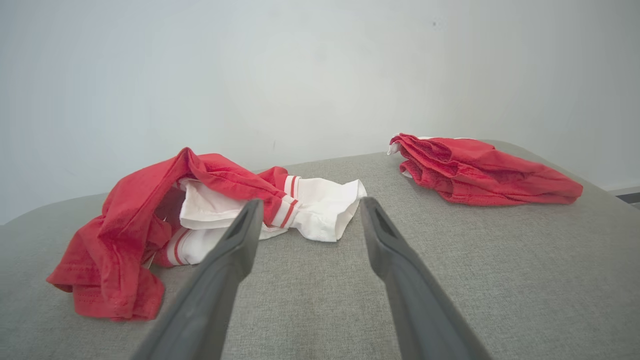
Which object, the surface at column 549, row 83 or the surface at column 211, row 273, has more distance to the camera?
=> The surface at column 549, row 83
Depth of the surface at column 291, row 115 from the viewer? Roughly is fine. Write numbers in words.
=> Fifty-eight centimetres
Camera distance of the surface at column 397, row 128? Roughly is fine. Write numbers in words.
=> Fifty-nine centimetres
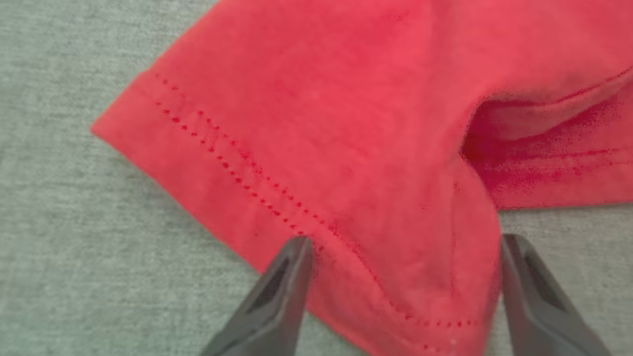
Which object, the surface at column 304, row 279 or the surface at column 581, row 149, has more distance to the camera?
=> The surface at column 581, row 149
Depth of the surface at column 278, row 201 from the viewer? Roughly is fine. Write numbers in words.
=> Eleven centimetres
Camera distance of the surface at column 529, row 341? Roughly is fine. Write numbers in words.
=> Eight centimetres
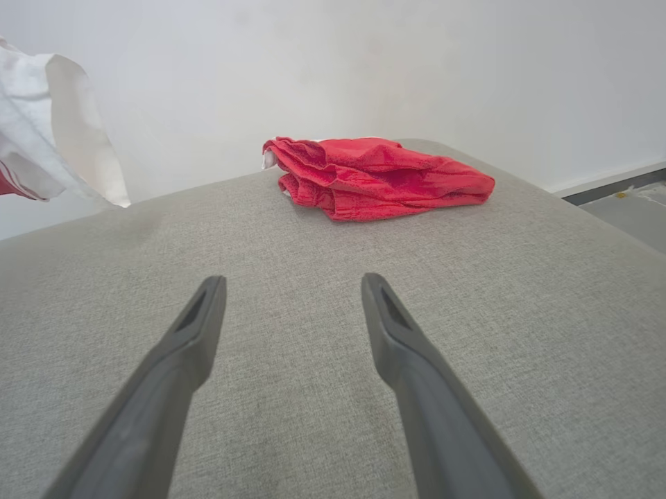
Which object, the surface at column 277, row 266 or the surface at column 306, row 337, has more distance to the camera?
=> The surface at column 277, row 266
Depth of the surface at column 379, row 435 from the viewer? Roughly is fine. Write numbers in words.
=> Fifteen centimetres
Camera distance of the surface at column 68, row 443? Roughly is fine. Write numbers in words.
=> Fifteen centimetres
